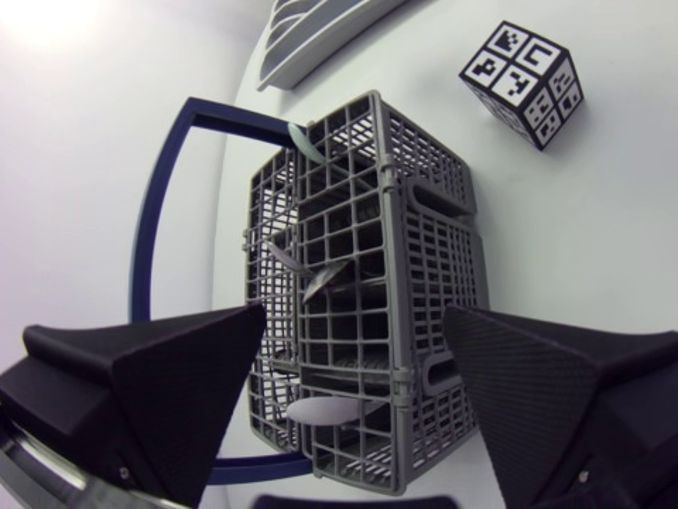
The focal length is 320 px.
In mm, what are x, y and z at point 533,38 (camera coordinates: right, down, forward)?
(126, -139, 145)

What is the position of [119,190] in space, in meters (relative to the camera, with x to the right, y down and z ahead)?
(-0.450, -0.121, 0.533)

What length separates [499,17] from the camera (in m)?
0.22

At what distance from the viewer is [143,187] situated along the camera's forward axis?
1.876 feet

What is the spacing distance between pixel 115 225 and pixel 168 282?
15.9 cm

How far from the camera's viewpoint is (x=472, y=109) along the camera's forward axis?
0.24 meters

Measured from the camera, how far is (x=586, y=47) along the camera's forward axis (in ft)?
0.52

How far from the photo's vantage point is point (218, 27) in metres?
0.76

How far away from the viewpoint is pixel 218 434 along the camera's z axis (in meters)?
0.07

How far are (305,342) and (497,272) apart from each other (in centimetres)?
14.6

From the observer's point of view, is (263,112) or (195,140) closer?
(263,112)

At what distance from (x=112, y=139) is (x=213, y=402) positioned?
698 mm

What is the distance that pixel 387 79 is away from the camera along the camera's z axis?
0.33m

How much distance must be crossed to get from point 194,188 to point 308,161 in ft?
1.82

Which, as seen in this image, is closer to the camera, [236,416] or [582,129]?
[582,129]

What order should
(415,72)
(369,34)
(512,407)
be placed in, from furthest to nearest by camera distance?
(369,34) → (415,72) → (512,407)

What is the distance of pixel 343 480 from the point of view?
0.477ft

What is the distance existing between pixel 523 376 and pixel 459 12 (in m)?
0.36

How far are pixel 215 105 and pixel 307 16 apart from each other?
0.36m

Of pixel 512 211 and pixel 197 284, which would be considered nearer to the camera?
pixel 512 211

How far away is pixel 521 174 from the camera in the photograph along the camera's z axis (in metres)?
0.21

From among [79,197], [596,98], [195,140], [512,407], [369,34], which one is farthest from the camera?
[195,140]

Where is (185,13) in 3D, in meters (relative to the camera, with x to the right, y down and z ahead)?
(-0.475, -0.706, 0.677)
